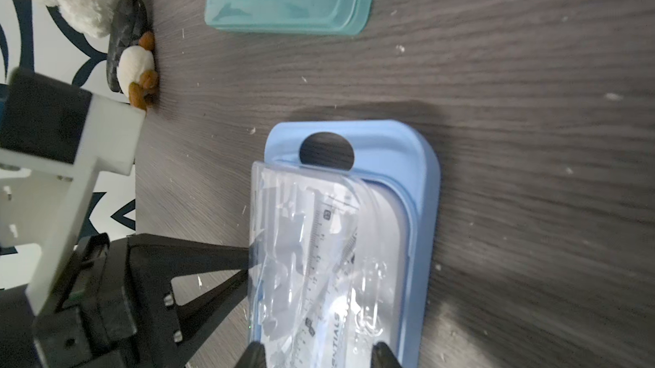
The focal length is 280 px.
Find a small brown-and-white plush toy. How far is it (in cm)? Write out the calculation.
Position in the image: (139, 78)
Opposite edges: (116, 73), (154, 69)
Apparent size = √((154 − 116)² + (73 − 69)²) = 38 px
Physical size ≈ 5.1 cm
Distance = focal length × physical size / apparent size = 280 × 5.1 / 38 = 37.6 cm
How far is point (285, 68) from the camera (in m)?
0.173
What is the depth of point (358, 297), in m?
0.112
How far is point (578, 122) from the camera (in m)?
0.079
